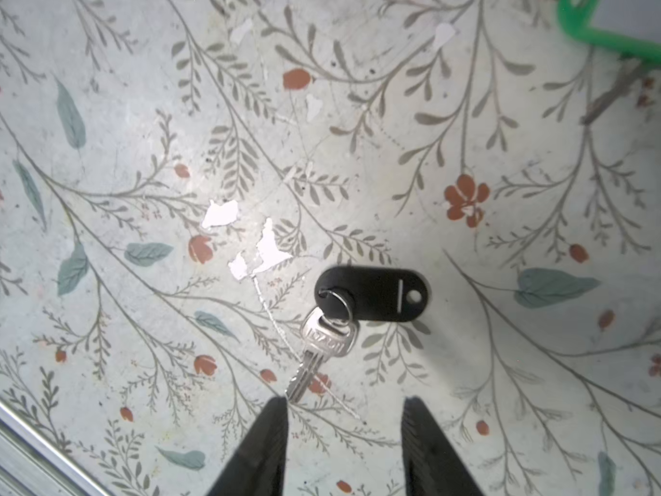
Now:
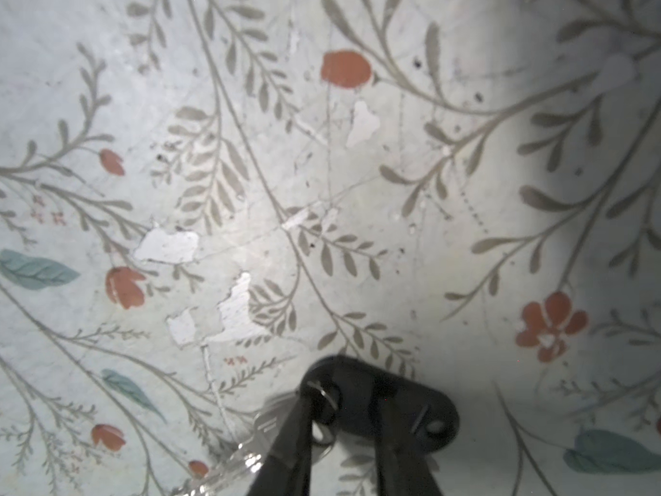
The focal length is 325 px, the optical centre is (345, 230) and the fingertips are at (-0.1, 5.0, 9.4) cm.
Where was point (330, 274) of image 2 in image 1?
[318, 204]
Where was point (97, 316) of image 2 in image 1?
[186, 274]
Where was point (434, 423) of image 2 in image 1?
[412, 294]
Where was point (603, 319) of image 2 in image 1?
[499, 184]
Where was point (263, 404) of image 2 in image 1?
[299, 311]
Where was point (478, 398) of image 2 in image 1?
[438, 267]
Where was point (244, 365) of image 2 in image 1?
[281, 284]
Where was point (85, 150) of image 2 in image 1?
[167, 168]
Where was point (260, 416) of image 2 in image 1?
[301, 321]
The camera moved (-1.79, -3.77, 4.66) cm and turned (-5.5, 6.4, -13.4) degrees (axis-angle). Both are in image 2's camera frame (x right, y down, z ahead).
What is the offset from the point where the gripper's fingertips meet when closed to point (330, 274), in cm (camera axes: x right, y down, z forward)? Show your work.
Match in image 1: (318, 204)
Lens distortion: small
With the camera's turn undone = (318, 204) rotated by (5.5, -6.4, 13.4) degrees = (291, 162)
Parallax in y = 162 - 274 = -112 px
Pixels from centre = 162 - 230 = -68 px
Depth = (focal length * move down - pixels from centre * move ahead) / parallax = (325 * (-3.77) - (-68) * 4.66) / (-112) = (-1225.25 - (-316.88)) / (-112) = -908.37 / (-112) = 8.1 cm
Right of the camera = (x - centre x) * depth / focal length = (330 - 345) * 8.1 / 325 = -0.4 cm
Down from the camera = (y - centre y) * depth / focal length = (274 - 230) * 8.1 / 325 = 1.1 cm
Offset = (right, down, depth) - fingertips = (-0.4, 1.1, 8.1) - (-0.1, 5.0, 9.4) = (-0.3, -3.9, -1.3) cm
Between the fingers? no
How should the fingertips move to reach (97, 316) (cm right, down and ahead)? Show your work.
Match in image 1: (186, 274)
Lens distortion: small
With the camera's turn undone = (186, 274) rotated by (5.5, -6.4, 13.4) degrees = (136, 200)
Parallax in y = 200 - 316 = -116 px
Pixels from centre = 200 - 230 = -30 px
Depth = (focal length * move down - pixels from centre * move ahead) / parallax = (325 * (-3.77) - (-30) * 4.66) / (-116) = (-1225.25 - (-139.8)) / (-116) = -1085.45 / (-116) = 9.4 cm
Right of the camera ≈ -7.2 cm
Down from the camera ≈ 2.3 cm
Offset = (right, down, depth) - fingertips = (-7.2, 2.3, 9.4) - (-0.1, 5.0, 9.4) = (-7.1, -2.7, 0.0) cm
Between the fingers? no
